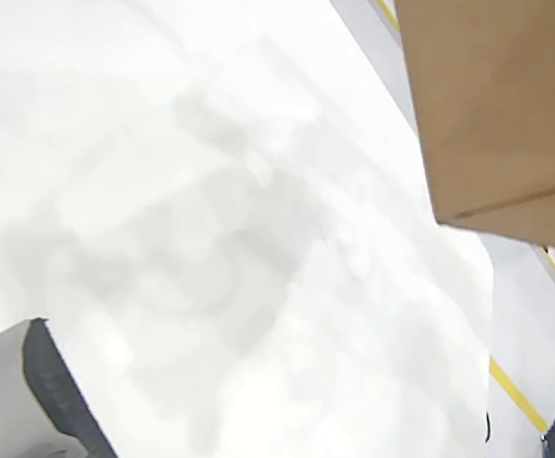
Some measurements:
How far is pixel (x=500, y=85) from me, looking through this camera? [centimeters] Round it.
~12 cm
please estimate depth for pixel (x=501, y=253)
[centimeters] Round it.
~262 cm
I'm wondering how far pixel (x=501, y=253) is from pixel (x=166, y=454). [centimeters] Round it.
~272 cm
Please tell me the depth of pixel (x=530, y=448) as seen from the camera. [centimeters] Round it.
~186 cm
